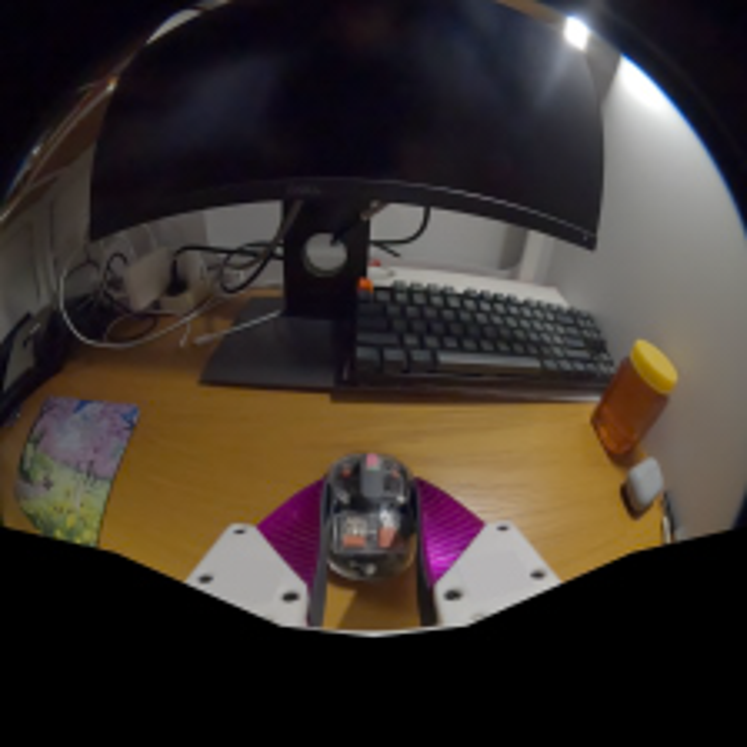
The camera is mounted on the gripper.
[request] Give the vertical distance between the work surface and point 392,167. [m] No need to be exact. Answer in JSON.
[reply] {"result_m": 0.21}
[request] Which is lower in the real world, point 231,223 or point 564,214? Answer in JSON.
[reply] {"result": "point 231,223"}
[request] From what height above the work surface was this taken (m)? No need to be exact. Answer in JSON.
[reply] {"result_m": 0.20}
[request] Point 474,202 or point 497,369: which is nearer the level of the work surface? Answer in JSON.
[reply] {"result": "point 497,369"}
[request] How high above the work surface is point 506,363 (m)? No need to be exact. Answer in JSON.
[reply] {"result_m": 0.05}
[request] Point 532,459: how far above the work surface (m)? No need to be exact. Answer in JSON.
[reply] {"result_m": 0.00}
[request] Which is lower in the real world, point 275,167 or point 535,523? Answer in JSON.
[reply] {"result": "point 535,523"}
